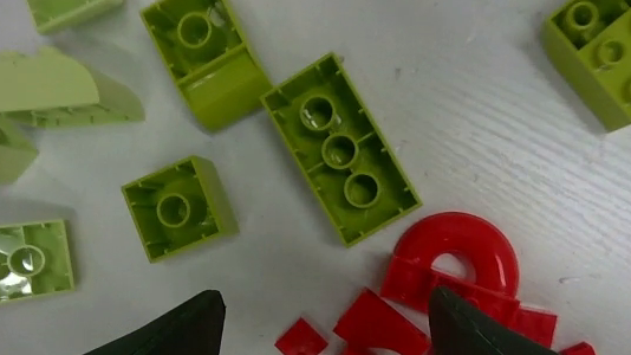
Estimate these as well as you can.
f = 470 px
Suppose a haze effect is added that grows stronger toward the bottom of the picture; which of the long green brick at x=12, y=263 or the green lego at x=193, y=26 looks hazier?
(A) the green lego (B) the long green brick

(B)

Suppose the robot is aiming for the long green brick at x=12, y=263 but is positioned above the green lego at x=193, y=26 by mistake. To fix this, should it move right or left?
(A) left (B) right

(A)

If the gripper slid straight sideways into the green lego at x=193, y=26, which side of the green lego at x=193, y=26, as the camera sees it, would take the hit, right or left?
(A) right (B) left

(A)

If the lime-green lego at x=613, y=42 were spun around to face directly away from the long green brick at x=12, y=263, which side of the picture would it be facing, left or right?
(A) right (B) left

(A)

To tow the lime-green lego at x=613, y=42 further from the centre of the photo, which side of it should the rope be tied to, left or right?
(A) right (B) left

(A)

